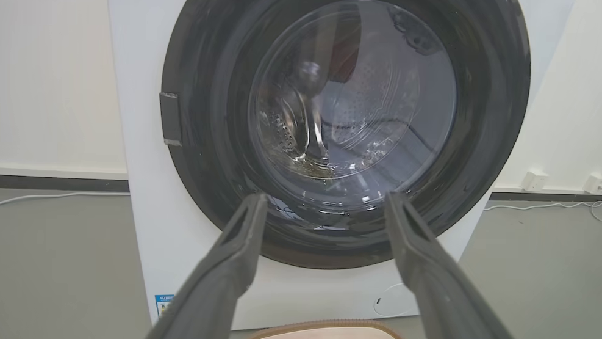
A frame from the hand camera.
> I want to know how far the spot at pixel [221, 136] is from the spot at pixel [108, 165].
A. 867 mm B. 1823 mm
A. 867 mm
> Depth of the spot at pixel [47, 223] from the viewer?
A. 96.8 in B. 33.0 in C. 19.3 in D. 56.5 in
B. 33.0 in
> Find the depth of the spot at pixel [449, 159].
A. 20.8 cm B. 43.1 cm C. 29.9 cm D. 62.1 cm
B. 43.1 cm
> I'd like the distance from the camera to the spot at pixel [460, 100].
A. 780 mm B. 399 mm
B. 399 mm
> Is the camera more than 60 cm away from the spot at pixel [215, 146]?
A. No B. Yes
A. No
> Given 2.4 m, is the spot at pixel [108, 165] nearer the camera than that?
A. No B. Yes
B. Yes
